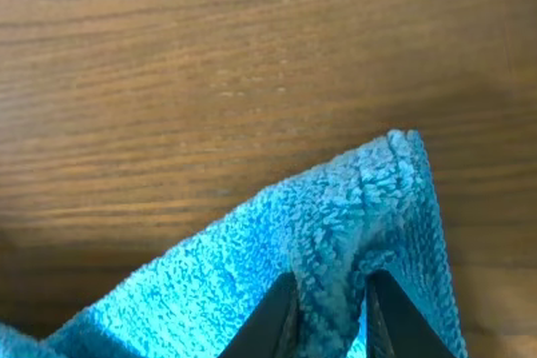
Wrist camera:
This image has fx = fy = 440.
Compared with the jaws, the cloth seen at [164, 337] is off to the left.
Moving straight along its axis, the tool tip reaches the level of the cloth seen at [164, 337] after 3.2 centimetres.
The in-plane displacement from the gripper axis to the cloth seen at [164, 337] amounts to 5.4 centimetres to the left and 4.6 centimetres down.
